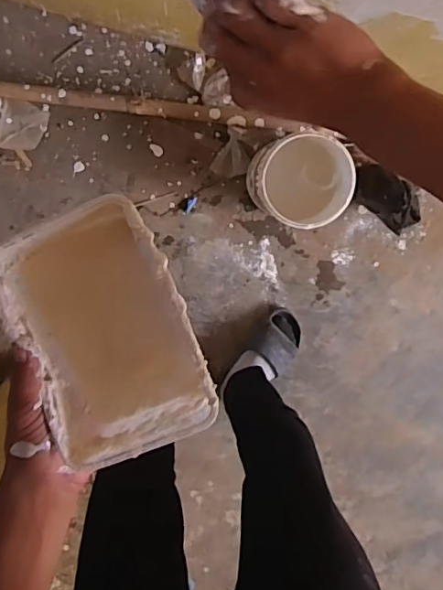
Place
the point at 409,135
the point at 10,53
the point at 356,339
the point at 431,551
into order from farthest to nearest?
the point at 431,551 > the point at 356,339 > the point at 10,53 > the point at 409,135

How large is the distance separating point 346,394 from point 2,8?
3.783ft

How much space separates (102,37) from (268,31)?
852 millimetres

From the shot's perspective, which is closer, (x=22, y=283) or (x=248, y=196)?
(x=22, y=283)

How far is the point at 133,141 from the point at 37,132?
8.26 inches

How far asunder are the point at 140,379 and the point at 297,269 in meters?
0.815

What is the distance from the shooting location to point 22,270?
374 mm

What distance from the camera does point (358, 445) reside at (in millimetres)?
1276

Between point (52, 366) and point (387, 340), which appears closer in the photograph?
point (52, 366)

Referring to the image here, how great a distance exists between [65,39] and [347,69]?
0.898 metres

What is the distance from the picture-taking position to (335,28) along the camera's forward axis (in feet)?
1.018

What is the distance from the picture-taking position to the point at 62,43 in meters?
1.014

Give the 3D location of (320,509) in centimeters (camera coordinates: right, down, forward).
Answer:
(12.4, 27.0, 70.3)

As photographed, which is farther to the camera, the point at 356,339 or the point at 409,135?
the point at 356,339

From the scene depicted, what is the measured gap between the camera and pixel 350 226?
1.161 metres

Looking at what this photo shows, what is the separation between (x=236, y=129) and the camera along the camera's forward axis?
1061 mm

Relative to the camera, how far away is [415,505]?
1.332 meters

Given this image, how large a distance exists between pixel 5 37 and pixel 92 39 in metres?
0.188

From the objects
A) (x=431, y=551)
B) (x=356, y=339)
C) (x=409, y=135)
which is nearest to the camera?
(x=409, y=135)

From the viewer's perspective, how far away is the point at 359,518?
1294 mm

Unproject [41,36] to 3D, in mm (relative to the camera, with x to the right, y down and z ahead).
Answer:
(-386, -557, 1009)

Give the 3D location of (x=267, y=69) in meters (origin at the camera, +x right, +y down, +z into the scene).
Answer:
(0.031, -0.151, 0.328)

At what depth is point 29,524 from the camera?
0.371 metres
